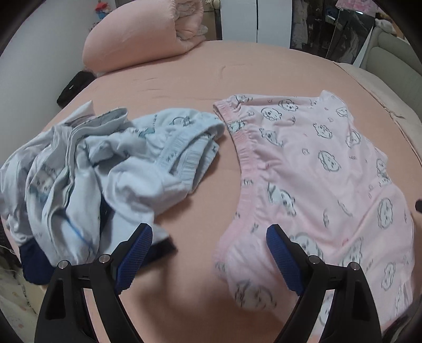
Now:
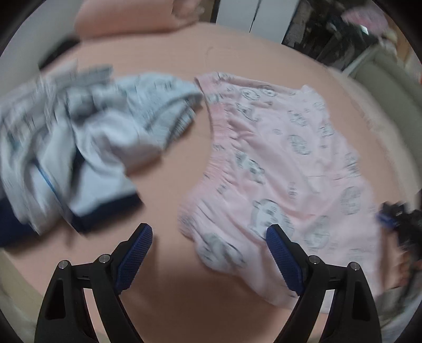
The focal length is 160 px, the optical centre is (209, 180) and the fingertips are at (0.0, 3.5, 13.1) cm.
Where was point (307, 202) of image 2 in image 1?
[342, 228]
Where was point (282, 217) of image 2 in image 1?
[315, 248]
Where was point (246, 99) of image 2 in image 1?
[269, 120]
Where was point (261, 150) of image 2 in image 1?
[291, 178]
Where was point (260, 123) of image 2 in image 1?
[287, 146]
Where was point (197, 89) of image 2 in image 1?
[218, 119]
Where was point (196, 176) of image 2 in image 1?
[228, 216]
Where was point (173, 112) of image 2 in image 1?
[196, 150]
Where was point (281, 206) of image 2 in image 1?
[315, 237]
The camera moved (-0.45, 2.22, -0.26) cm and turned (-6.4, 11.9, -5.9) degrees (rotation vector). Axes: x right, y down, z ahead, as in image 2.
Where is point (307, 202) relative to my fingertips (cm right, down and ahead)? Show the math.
In image 1: (342, 228)
Lens distortion: too large to triangulate
Estimated depth ≈ 16.1 cm
Right of the camera ≈ 11.5 cm
Down from the camera ≈ 2.6 cm
Offset = (right, down, depth) − fingertips = (11.5, 2.6, 16.1) − (0.0, 3.5, 13.1) = (11.5, -0.9, 3.0) cm
Between the fingers? no
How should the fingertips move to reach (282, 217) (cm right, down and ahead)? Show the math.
In image 1: (315, 248)
Lens distortion: too large to triangulate
Estimated depth ≈ 14.9 cm
Right of the camera ≈ 7.5 cm
Down from the camera ≈ 3.8 cm
Offset = (right, down, depth) − fingertips = (7.5, 3.8, 14.9) − (0.0, 3.5, 13.1) = (7.5, 0.3, 1.8) cm
Between the fingers? no
